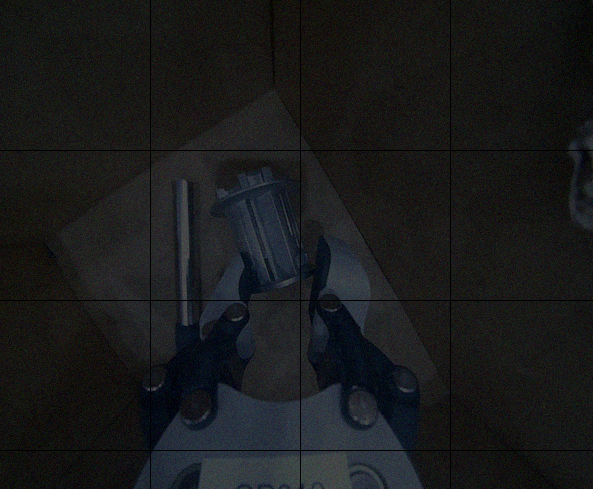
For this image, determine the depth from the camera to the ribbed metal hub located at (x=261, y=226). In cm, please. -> 11.5 cm
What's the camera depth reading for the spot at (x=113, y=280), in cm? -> 17.5 cm
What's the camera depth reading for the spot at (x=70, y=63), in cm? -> 7.6 cm
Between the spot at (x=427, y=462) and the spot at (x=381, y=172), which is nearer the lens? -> the spot at (x=381, y=172)
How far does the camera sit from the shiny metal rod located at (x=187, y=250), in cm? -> 16.3 cm
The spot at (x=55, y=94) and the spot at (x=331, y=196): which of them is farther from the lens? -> the spot at (x=331, y=196)
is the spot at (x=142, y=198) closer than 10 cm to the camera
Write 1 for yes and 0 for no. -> 0
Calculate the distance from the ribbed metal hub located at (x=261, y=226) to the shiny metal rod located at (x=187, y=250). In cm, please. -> 7.9 cm
